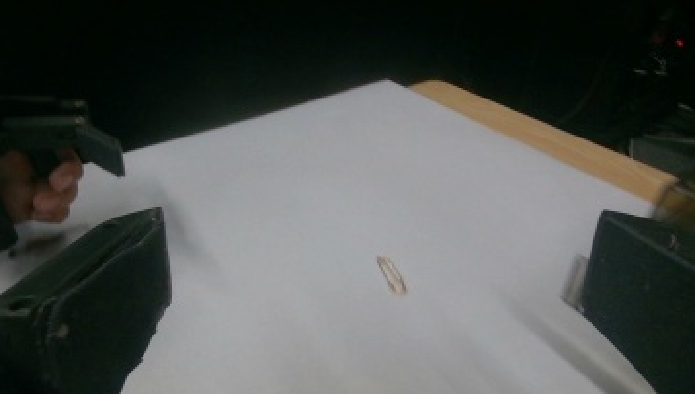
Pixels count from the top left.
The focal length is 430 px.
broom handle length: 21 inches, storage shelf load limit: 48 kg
Question: how far is pixel <284, 393> from the clip at pixel <391, 275> in real life
No need to be exact.
Answer: The distance separating the clip at pixel <391, 275> and pixel <284, 393> is roughly 114 mm.

Question: Of the two, pixel <469, 108> and pixel <600, 133>, which one is farther back?
Answer: Of the two, pixel <469, 108> and pixel <600, 133>, the farther is pixel <600, 133>.

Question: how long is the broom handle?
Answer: the broom handle is 21 inches long.

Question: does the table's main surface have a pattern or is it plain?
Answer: it's plain, with faint shadows

Question: I'm trying to tell which is farther from the camera, the clip at pixel <391, 275> or pixel <533, 77>.
Answer: Of the clip at pixel <391, 275> and pixel <533, 77>, the camera is farther from pixel <533, 77>.

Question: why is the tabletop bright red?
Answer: it's not red, it's white

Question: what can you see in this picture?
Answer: there's a paper clip on a white tabletop with a wooden edge, dark gripper jaws, and a hand holding another dark device on the left.

